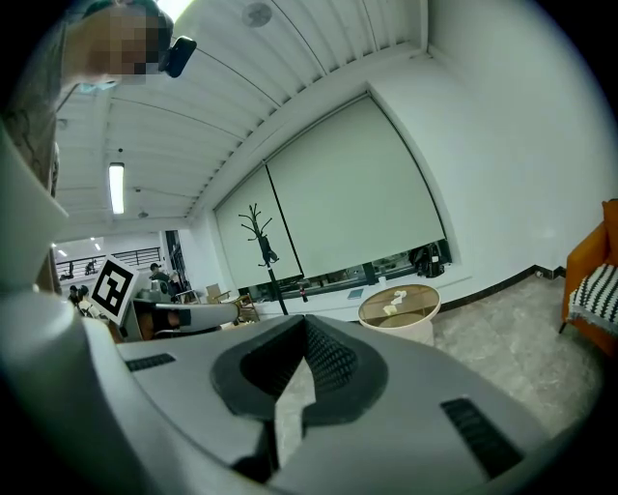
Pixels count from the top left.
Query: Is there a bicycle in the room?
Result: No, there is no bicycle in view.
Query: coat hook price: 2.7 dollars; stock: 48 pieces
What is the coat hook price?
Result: 2.7 dollars
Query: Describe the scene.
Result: This is a wide-angle view of an indoor room with white walls, a ribbed white ceiling and large windows with pale blinds pulled most of the way down. A grey gripper fills the foreground, with a coat stand, a round table and an orange chair beyond it. A person leans in at the upper left, and more people are in the background.
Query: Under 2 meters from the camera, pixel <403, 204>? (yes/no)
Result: yes
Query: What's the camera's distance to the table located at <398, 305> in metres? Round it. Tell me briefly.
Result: Depth: 0.9 meters.
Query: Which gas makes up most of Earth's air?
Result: Nitrogen
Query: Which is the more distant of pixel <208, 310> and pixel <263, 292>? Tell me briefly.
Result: The more distant is pixel <263, 292>.
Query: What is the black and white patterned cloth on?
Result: The orange chair
